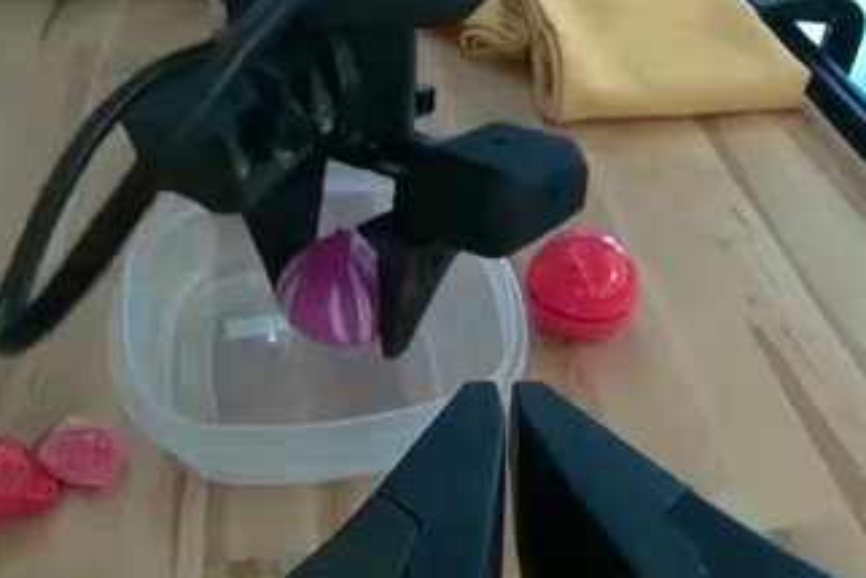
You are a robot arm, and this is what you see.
Which side edge of the image, left or right, would the fruit at <82, 444> reach first if pushed sideways along the shortest route out? left
Is the fruit at <82, 444> closer to the right or left edge of the photo? left
